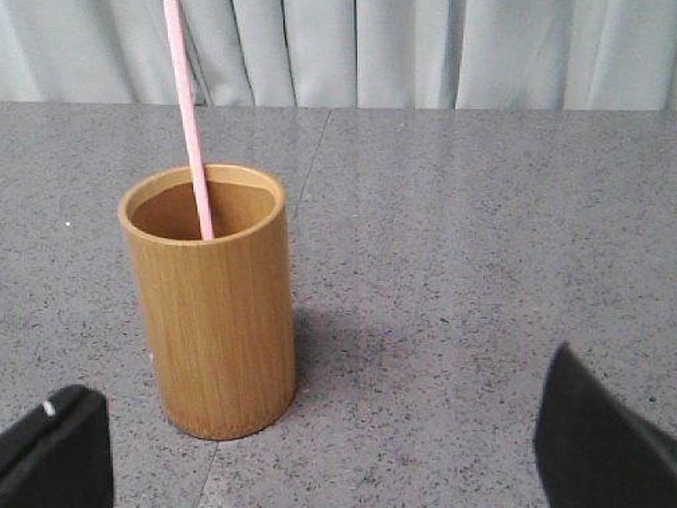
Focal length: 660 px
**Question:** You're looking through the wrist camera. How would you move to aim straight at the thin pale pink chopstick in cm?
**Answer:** left by 6.9 centimetres; up by 6.7 centimetres

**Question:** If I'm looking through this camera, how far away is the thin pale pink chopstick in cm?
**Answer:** about 31.6 centimetres

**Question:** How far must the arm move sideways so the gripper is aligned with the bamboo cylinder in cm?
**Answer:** left by 4.7 centimetres

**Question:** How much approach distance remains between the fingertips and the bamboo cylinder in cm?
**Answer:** about 18.5 centimetres

